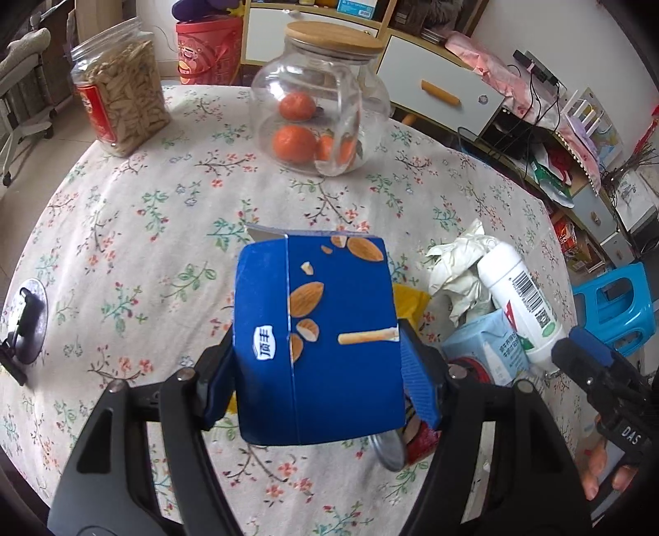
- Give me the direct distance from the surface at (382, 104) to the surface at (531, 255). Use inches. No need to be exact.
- 11 inches
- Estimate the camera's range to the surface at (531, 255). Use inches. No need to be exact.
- 10 inches
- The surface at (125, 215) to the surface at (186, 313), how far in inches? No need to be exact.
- 4 inches
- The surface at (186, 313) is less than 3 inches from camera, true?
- no
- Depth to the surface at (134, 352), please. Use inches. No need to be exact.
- 5 inches
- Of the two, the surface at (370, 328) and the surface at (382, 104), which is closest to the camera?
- the surface at (370, 328)
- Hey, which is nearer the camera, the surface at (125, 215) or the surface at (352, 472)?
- the surface at (352, 472)
